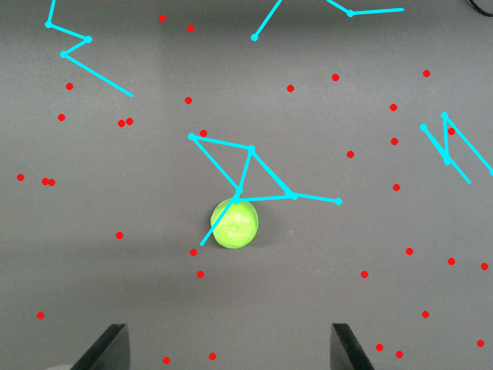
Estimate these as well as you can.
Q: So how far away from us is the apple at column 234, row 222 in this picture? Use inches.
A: 20.2 inches
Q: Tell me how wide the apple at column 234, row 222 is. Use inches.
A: 2.9 inches
